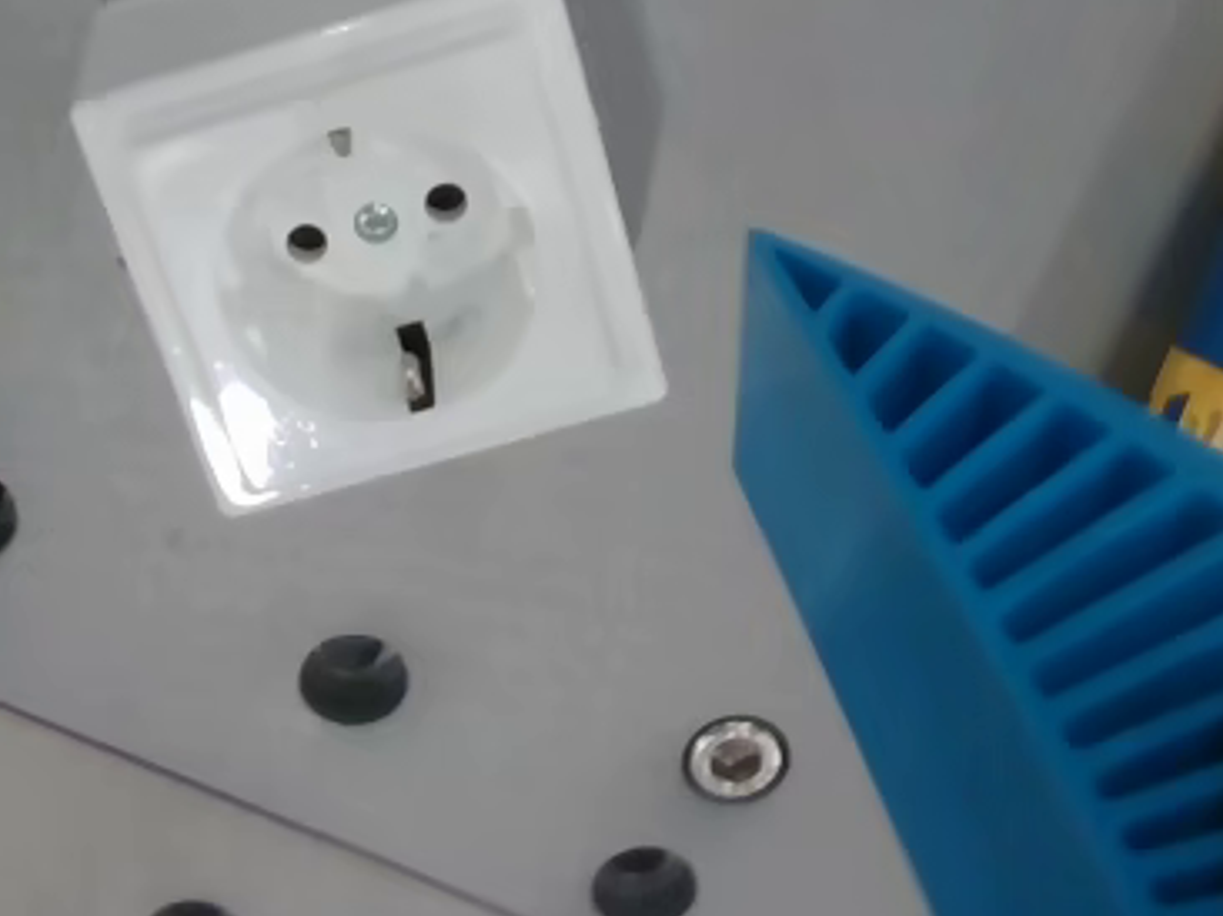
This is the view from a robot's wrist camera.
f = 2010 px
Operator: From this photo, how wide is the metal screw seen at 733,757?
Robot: ~17 millimetres
